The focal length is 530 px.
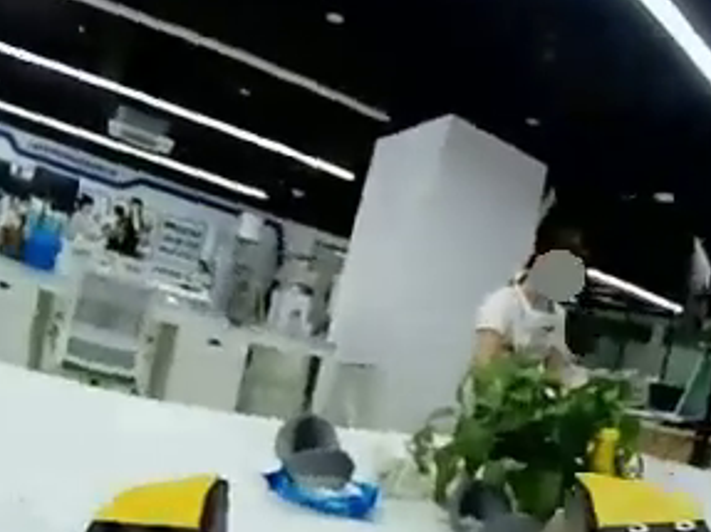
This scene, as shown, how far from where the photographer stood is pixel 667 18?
168.7 cm

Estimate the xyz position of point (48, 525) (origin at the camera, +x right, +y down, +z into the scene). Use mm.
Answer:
(-338, 278, 441)

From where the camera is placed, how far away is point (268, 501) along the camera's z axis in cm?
73.0

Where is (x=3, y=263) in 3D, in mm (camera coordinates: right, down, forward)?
(-2019, 11, 2499)

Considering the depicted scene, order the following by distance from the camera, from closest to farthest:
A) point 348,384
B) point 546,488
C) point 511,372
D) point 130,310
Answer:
1. point 546,488
2. point 511,372
3. point 130,310
4. point 348,384

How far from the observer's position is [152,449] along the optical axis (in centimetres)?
79.8

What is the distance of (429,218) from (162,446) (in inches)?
114.90

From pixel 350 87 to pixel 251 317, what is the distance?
1.841 meters

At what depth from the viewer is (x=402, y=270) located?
359.9cm

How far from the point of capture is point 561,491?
660 millimetres

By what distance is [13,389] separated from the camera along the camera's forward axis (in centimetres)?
79.7

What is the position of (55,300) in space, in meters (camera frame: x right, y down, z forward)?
(-1.591, 0.195, 2.442)

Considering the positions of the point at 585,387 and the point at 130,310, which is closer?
the point at 585,387

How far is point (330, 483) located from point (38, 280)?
7.530 feet

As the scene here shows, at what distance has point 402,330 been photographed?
342.4 centimetres

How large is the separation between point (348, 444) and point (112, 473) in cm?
60.2

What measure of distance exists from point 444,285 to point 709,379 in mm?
2051

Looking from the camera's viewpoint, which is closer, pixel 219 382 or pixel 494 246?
pixel 219 382

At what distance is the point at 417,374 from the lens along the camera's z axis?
3.429 m

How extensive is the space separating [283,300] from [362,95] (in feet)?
5.402

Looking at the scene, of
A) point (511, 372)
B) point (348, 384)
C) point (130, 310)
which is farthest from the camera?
point (348, 384)

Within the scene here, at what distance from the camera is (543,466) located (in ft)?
2.297
